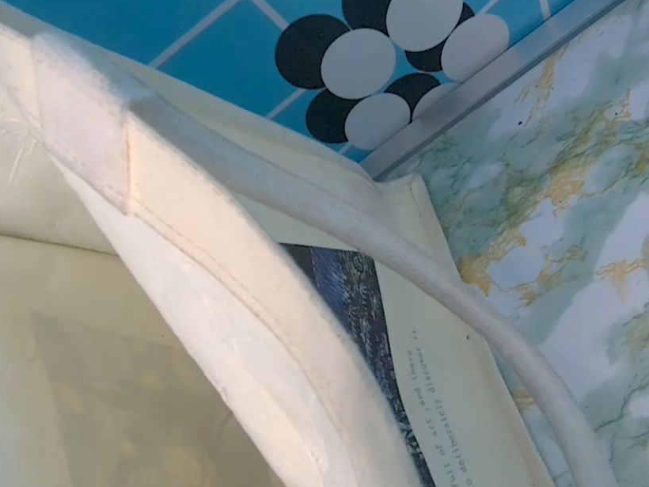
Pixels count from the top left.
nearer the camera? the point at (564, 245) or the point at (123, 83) The point at (123, 83)
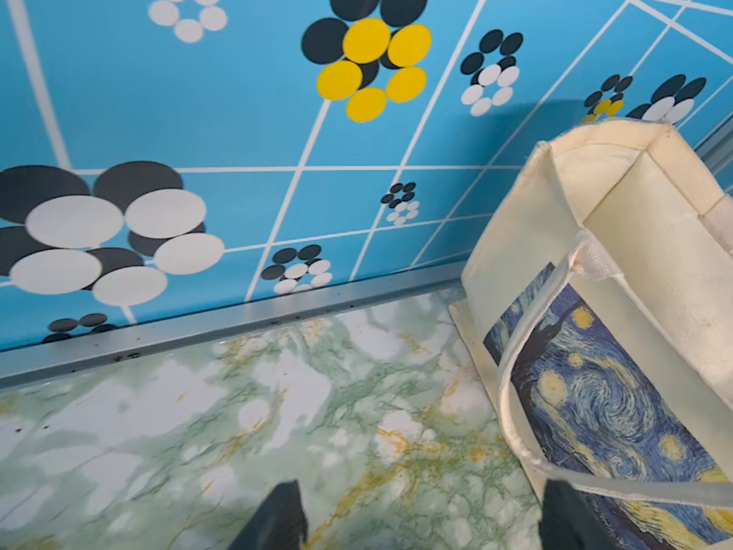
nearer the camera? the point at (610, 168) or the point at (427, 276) The point at (610, 168)
